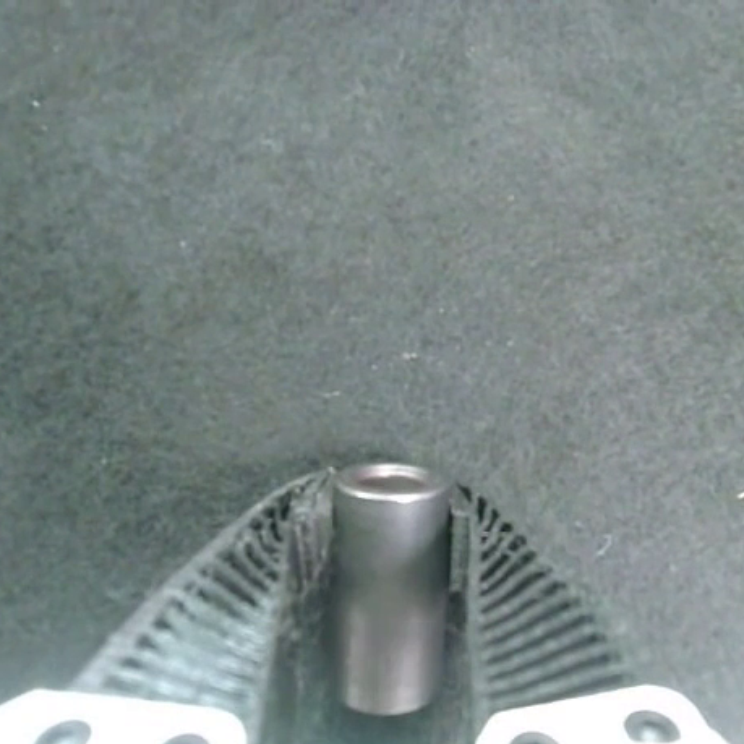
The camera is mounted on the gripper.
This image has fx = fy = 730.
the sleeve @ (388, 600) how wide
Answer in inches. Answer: About 0.7 inches, judging by the image.
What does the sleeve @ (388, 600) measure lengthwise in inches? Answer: My estimate is 1.5 inches.
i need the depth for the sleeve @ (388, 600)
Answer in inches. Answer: The depth is 4.3 inches.
